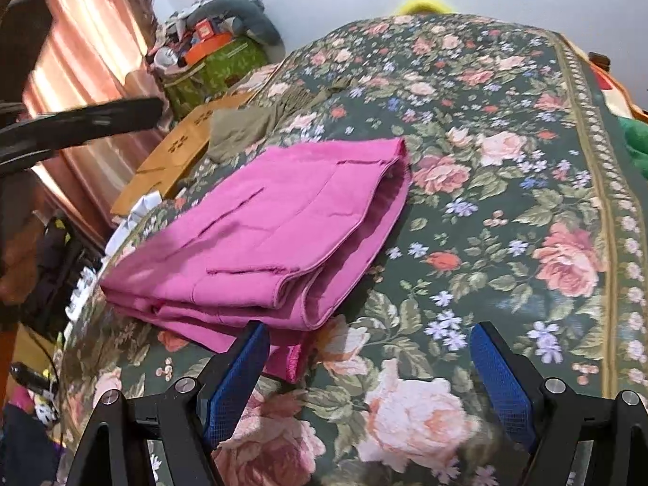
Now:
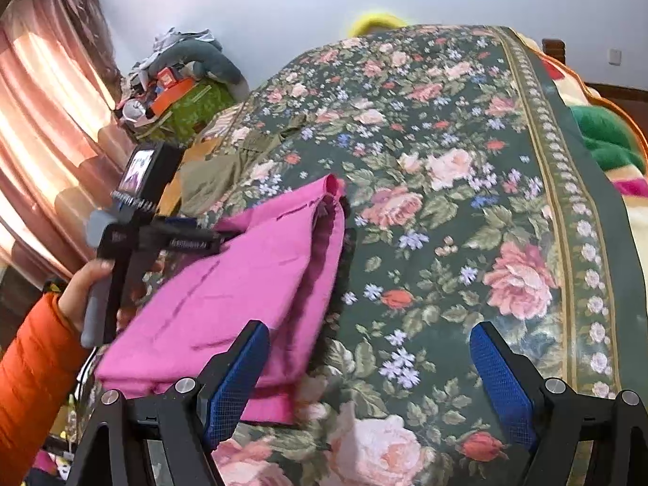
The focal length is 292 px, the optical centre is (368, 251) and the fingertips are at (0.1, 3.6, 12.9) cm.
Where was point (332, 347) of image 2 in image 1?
[375, 299]
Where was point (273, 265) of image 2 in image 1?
[323, 211]
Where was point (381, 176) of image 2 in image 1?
[430, 143]
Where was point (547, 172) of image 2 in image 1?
[595, 168]
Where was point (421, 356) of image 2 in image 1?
[468, 319]
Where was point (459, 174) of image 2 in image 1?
[508, 155]
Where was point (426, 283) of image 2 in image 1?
[474, 250]
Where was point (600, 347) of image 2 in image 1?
[638, 335]
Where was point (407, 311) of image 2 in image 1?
[454, 274]
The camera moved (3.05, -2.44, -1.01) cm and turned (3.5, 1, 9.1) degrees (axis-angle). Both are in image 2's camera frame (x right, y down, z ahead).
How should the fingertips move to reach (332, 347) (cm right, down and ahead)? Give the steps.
In image 1: (375, 299)
Lens distortion: small
With the camera's turn undone = (375, 299) rotated by (-3.5, -1, -9.1) degrees = (379, 316)
Parallax in x = 379 - 332 = 47 px
Pixels from centre = 379 - 368 = 11 px
Depth = (focal length × move right - pixels from centre × move ahead) / parallax = (292 × 3.05 - 11 × (-1.01)) / 47 = (890.6 - (-11.11)) / 47 = 901.71 / 47 = 19.2 cm
Right of the camera ≈ -2.5 cm
Down from the camera ≈ 6.6 cm
Offset = (right, down, depth) - fingertips = (-2.5, 6.6, 19.2) - (0.1, 3.6, 12.9) = (-2.6, 3.0, 6.3) cm
Would closing now pinch that exact spot? no
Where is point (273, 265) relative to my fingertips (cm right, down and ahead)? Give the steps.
In image 1: (323, 211)
Lens distortion: too large to triangulate
Depth by eye ≈ 21.4 cm
Right of the camera ≈ -7.3 cm
Down from the camera ≈ 1.1 cm
Offset = (right, down, depth) - fingertips = (-7.3, 1.1, 21.4) - (0.1, 3.6, 12.9) = (-7.4, -2.5, 8.5) cm
Would closing now pinch that exact spot? no
